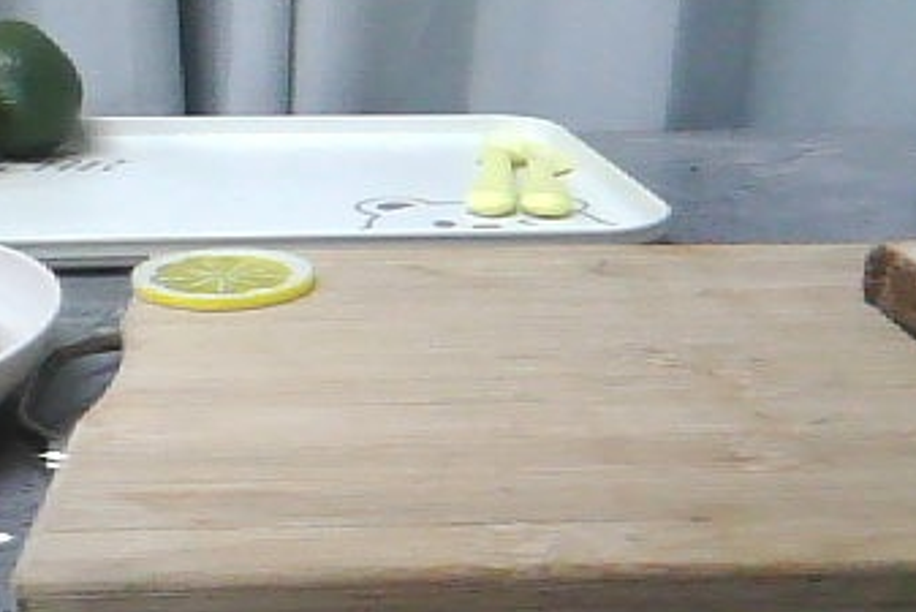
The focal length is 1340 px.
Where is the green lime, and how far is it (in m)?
(25, 91), 0.650 m
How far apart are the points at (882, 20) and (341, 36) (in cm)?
32.9
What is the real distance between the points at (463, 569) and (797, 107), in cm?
70.2
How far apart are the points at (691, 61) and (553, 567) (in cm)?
63.6
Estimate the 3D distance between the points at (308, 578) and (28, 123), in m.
0.47
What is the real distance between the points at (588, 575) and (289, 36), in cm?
59.4
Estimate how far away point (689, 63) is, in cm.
80.9
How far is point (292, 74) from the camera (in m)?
0.78
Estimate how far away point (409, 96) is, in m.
0.82
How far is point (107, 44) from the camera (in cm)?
76.4
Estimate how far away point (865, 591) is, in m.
0.26
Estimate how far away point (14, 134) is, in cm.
65.7
